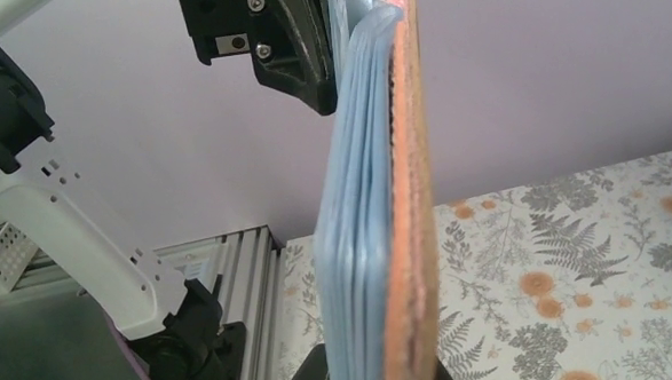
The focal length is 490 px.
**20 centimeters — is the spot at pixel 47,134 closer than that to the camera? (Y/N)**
N

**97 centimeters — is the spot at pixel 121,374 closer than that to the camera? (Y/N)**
Y

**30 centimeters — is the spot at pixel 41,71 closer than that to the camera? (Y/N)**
N

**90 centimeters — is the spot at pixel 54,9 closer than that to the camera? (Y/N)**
Y

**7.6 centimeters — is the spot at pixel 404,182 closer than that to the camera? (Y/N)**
Y

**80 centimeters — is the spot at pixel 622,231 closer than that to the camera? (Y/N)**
Y

